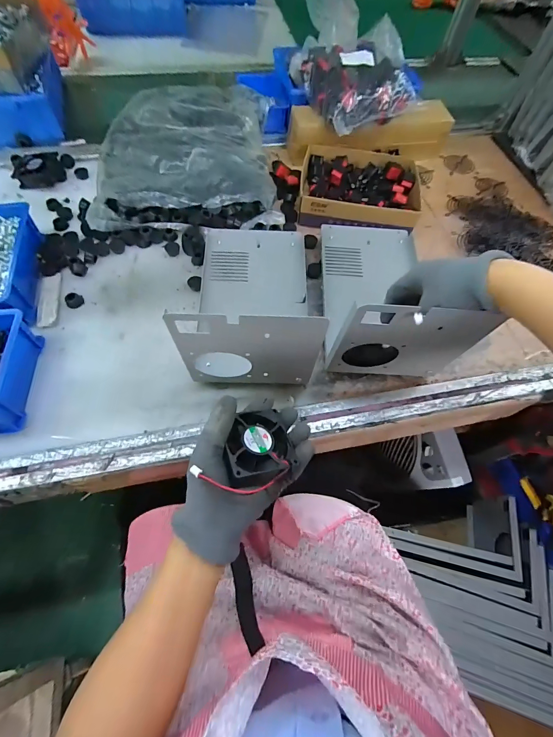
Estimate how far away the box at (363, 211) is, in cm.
63.2
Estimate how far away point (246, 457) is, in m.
0.330
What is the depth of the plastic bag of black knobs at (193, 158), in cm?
63.5
